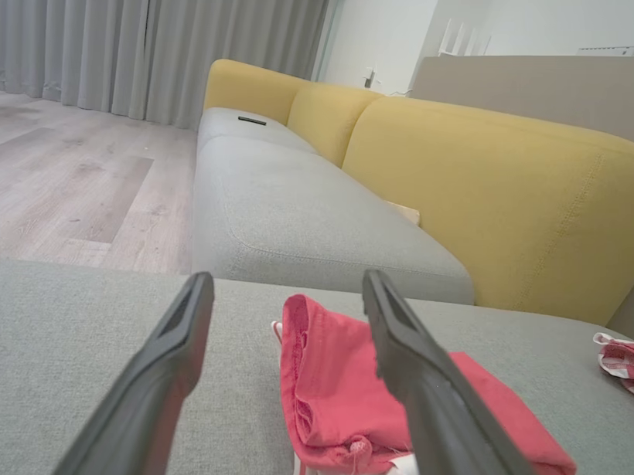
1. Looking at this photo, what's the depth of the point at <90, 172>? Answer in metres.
Roughly 1.725 metres.
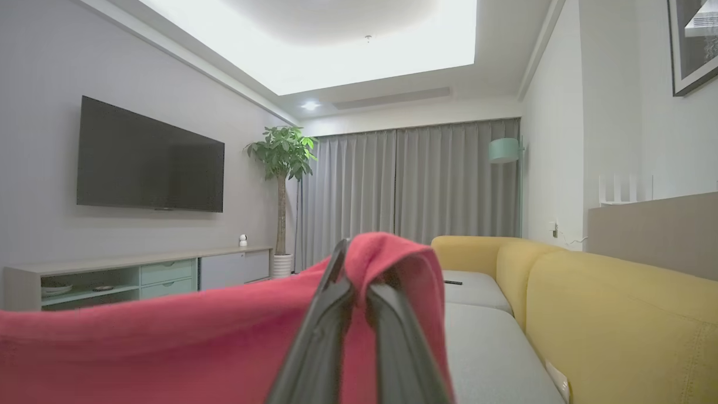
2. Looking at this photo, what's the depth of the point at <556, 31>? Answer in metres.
Roughly 2.089 metres.
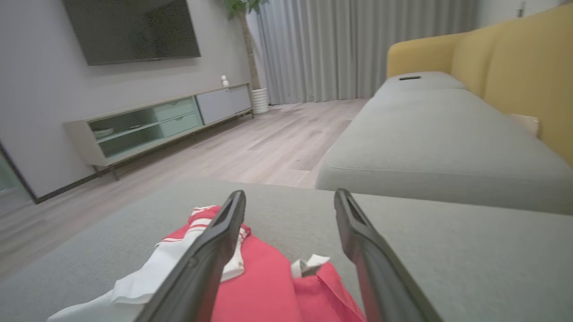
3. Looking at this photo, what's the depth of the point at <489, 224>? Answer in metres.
Roughly 0.272 metres.
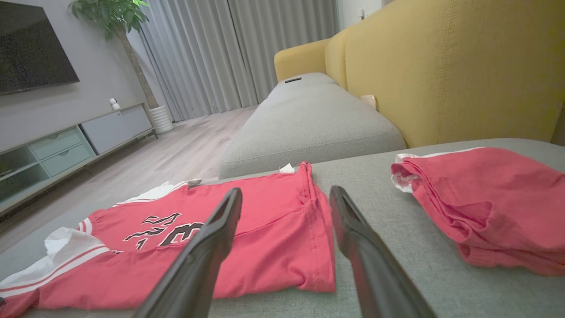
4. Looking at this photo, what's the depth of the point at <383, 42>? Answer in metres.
Roughly 0.714 metres.
